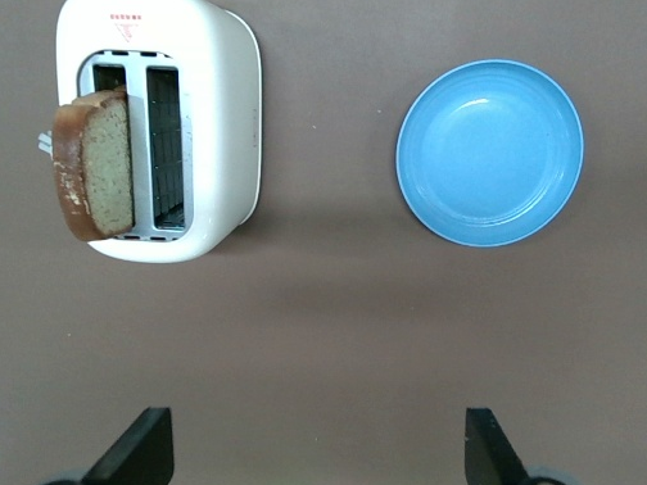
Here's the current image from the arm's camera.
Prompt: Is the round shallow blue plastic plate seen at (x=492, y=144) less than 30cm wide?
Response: yes

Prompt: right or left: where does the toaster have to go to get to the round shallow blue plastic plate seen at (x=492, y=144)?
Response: right

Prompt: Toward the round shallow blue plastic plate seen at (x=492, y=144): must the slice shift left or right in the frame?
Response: right

